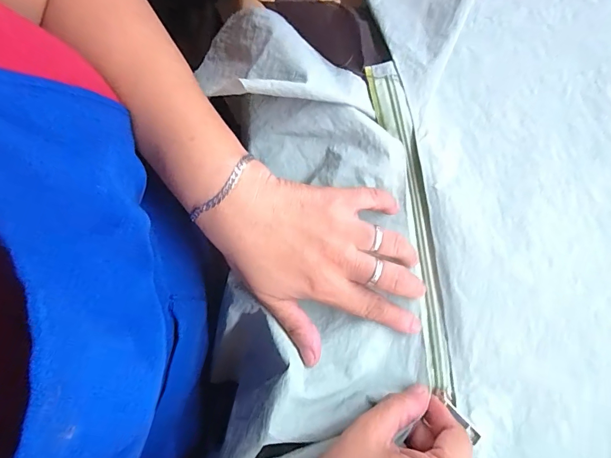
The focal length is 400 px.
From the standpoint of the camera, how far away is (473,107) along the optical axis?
31.1 cm

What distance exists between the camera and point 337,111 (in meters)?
0.28

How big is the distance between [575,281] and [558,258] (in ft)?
0.06

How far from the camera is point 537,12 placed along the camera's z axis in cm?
31.6

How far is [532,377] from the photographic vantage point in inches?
10.71

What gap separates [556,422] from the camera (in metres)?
0.27

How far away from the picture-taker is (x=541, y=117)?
1.007 feet

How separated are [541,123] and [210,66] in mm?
281

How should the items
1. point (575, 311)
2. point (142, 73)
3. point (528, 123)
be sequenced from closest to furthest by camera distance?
1. point (142, 73)
2. point (575, 311)
3. point (528, 123)

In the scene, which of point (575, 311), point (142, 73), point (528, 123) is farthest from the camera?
point (528, 123)

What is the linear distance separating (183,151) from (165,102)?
3.4cm

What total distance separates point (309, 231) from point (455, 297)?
0.390 feet

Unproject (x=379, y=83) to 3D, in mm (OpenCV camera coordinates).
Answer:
(54, -106, 295)

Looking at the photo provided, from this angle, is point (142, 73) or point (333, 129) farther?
point (333, 129)

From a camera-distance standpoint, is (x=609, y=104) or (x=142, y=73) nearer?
(x=142, y=73)

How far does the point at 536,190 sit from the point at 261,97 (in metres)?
0.21

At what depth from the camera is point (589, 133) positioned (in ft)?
0.99

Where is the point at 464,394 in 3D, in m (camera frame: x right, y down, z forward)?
(0.110, 0.114, 0.279)

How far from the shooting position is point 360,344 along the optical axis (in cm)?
28.0

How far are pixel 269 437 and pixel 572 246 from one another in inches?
9.59

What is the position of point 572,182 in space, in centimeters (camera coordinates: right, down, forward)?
(19.5, -3.4, 29.6)

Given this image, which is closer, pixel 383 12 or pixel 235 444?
pixel 235 444

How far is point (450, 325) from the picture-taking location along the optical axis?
0.937 ft
